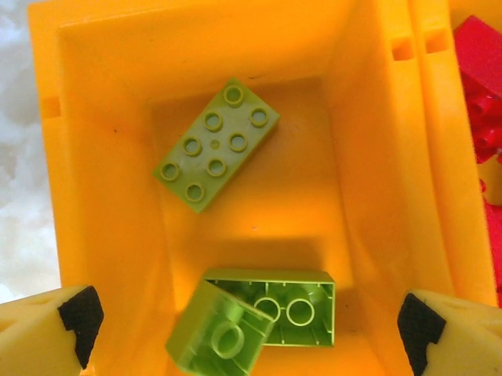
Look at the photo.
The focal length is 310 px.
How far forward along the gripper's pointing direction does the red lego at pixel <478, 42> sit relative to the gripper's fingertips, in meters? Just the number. 0.056
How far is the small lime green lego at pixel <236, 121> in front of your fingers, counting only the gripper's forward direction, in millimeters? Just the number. 82
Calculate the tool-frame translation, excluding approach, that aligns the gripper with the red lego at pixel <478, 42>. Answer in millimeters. 84 right and 72 up
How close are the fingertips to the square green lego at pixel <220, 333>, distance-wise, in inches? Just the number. 1.6
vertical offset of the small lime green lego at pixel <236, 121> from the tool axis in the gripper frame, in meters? 0.036 up
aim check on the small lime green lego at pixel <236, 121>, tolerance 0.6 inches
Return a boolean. False
